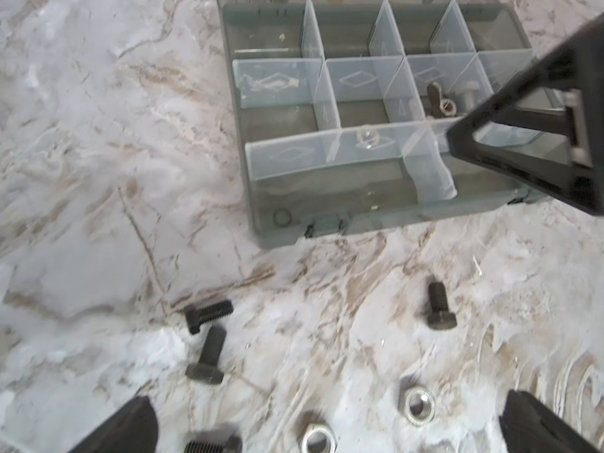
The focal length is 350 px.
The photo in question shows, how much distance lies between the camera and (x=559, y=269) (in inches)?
12.29

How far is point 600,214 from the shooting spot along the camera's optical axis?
0.426ft

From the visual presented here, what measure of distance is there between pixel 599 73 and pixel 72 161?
33.6cm

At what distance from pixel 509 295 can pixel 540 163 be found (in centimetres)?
18.8

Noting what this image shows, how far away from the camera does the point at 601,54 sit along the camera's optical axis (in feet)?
0.349

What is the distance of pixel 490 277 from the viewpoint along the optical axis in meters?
0.303

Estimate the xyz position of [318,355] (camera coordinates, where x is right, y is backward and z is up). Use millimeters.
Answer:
(14, -269, -90)

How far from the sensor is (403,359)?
27.4 cm

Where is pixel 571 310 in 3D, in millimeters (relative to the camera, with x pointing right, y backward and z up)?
(243, -301, -71)

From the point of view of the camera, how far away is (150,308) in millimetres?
268

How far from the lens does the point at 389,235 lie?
30.5 centimetres

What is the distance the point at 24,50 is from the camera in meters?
0.321

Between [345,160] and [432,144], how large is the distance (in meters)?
0.077

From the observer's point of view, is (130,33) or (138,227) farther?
(130,33)

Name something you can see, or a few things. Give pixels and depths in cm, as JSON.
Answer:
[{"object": "organizer box", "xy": [298, 233], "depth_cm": 24.8}, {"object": "marble worktop", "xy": [51, 102], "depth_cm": 30.8}, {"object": "lone black screw", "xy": [440, 304], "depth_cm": 27.7}]

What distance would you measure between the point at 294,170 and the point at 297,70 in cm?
7.7

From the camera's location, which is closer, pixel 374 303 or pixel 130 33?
pixel 374 303

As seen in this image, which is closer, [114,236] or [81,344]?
[81,344]
